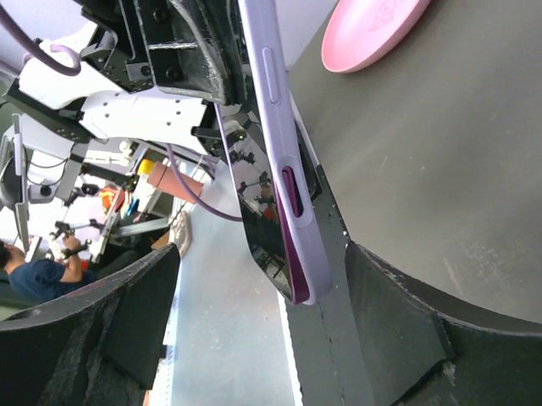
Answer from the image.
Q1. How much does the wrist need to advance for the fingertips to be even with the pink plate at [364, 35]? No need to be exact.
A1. about 40 cm

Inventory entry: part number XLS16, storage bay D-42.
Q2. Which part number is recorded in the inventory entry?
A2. The recorded part number is XLS16.

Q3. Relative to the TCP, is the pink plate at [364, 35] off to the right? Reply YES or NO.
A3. YES

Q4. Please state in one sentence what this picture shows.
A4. The picture shows a close view from a robotic gripper, with two dark jaws at the lower edge, a light purple phone-like device in the centre, and a grey surface bearing a pink dish.

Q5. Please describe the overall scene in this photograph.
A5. A light purple phone-like device extends down the middle of the view, attached near black and white mechanical parts, while two dark gripper jaws occupy the lower corners. A pink dish rests on a grey surface at the upper right. In the background at the left, a person in dark clothing can be seen in a cluttered workspace with assorted equipment.

